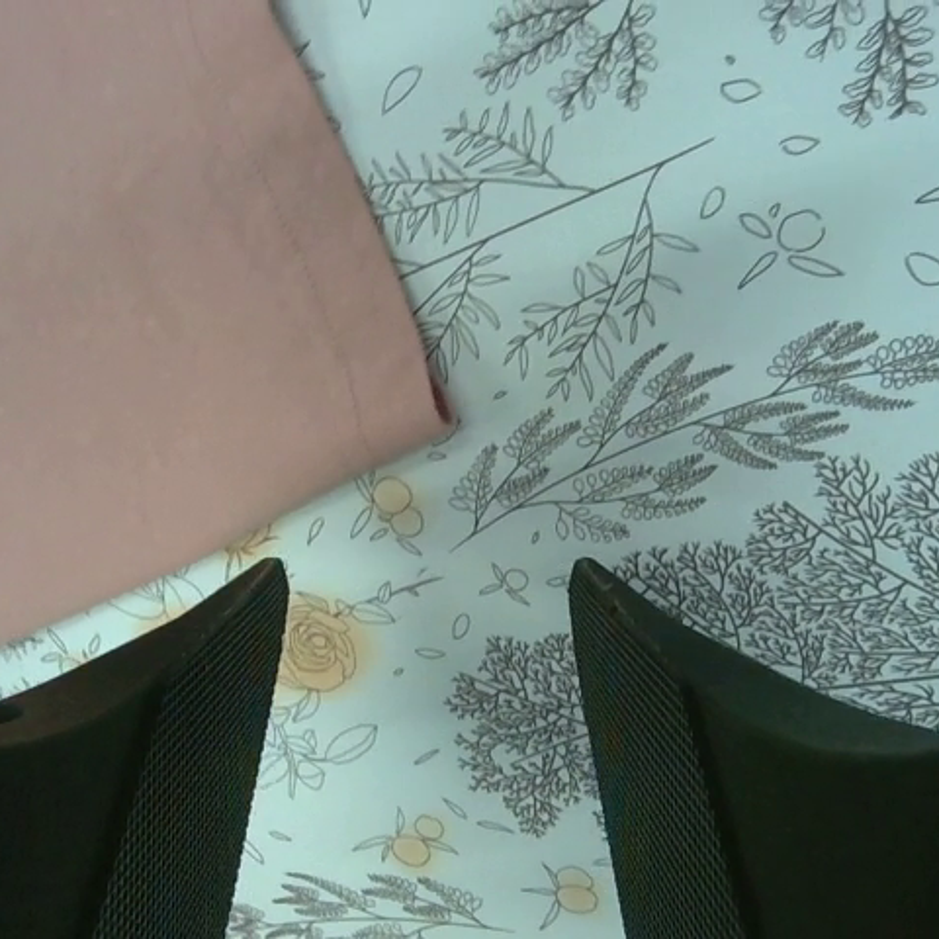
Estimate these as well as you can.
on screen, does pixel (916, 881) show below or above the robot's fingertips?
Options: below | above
below
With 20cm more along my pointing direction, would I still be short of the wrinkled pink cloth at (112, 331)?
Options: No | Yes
No
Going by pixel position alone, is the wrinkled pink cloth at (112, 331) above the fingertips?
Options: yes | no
yes
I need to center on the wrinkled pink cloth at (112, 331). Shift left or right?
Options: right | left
left
